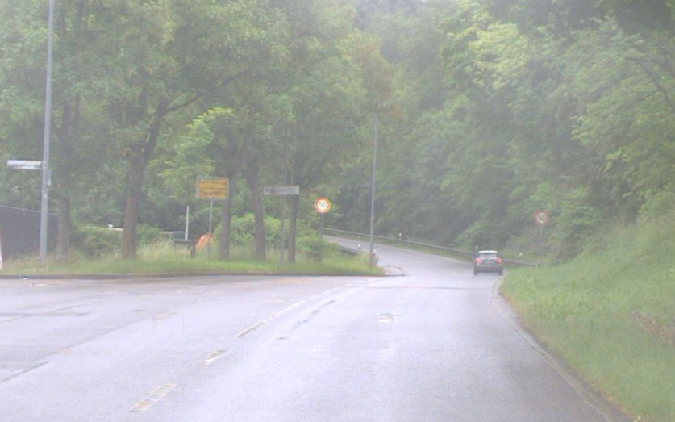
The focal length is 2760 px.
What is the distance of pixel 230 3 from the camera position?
254ft

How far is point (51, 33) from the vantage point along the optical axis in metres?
68.0

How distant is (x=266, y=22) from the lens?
77900 millimetres

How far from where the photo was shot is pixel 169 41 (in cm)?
7204

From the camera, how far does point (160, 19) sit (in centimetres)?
7061

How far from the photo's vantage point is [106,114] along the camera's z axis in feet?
237

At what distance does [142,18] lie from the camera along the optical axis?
7063 cm

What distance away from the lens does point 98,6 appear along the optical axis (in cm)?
7042

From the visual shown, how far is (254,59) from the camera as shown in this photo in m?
77.2
